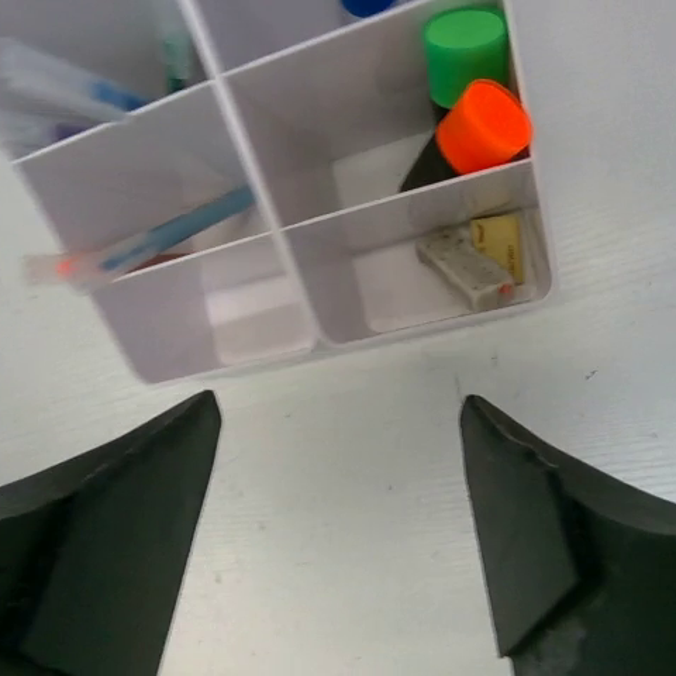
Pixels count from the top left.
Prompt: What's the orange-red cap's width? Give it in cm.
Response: Somewhere near 3.3 centimetres.

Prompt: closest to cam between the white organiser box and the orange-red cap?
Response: Closer: the orange-red cap

